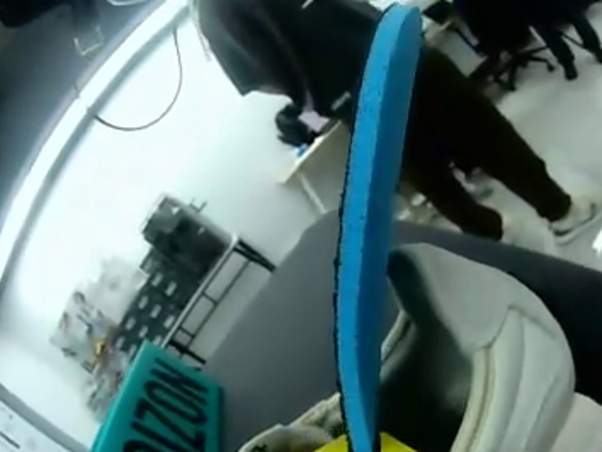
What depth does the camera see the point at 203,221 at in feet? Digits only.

8.6

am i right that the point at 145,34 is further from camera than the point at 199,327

No.

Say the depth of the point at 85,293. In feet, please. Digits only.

9.4

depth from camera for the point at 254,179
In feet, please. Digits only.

9.7

